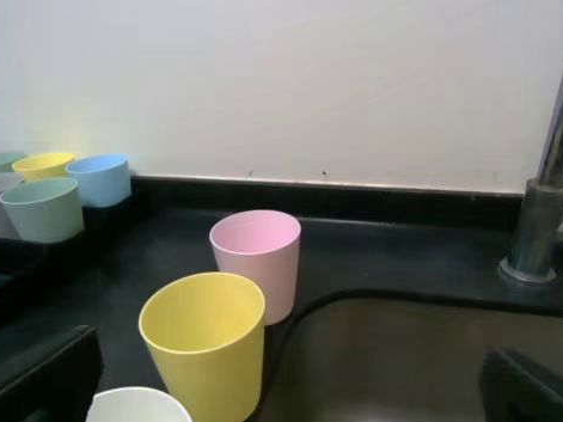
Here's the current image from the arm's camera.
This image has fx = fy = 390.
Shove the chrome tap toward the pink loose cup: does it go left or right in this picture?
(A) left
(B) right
(A) left

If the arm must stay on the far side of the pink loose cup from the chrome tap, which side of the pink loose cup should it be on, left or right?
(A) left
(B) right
(A) left

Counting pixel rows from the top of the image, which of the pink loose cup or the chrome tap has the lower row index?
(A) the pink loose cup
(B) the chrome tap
(B) the chrome tap

